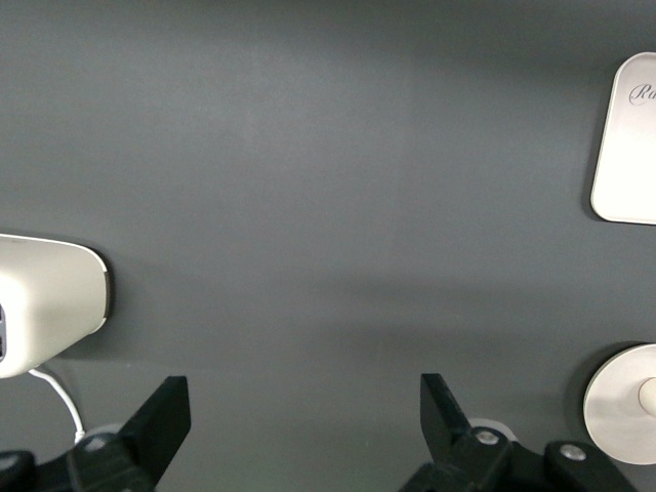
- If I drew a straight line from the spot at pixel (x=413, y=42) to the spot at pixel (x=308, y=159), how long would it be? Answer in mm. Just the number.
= 206
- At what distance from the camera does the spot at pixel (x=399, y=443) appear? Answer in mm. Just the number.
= 626
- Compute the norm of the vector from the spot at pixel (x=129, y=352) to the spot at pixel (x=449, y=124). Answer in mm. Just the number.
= 572
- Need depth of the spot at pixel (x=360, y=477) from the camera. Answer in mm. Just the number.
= 637
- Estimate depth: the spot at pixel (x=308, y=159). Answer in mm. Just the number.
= 547
